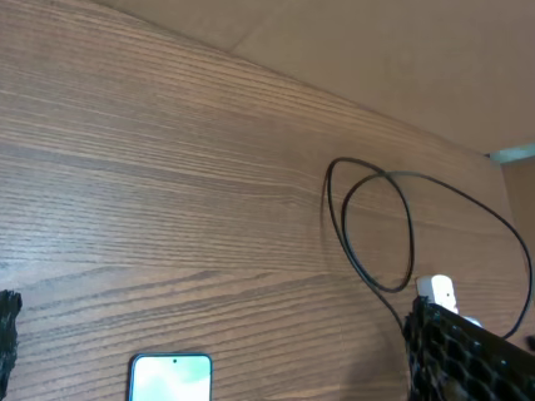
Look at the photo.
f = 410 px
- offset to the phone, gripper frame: 4.1 cm to the left, 22.5 cm down, 15.8 cm forward
